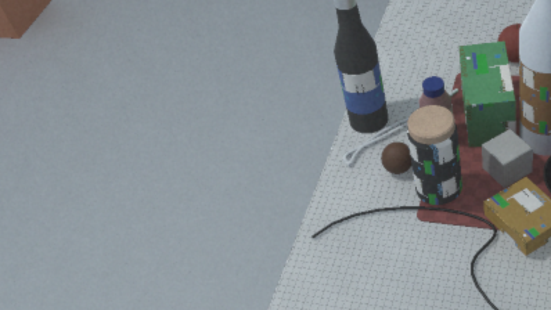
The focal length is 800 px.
distance camera to the ball at (396, 158): 42.7in
the box at (486, 92) distance to camera: 42.0in
farther from lens, the surface at (411, 123) or the surface at (461, 133): the surface at (461, 133)
the surface at (511, 125) vs the surface at (220, 157) closest: the surface at (511, 125)
sensor-to-surface at (546, 148) distance: 41.8in
estimated depth of the surface at (501, 96): 41.5in
the ball at (396, 158) distance from the box at (486, 92): 6.0in
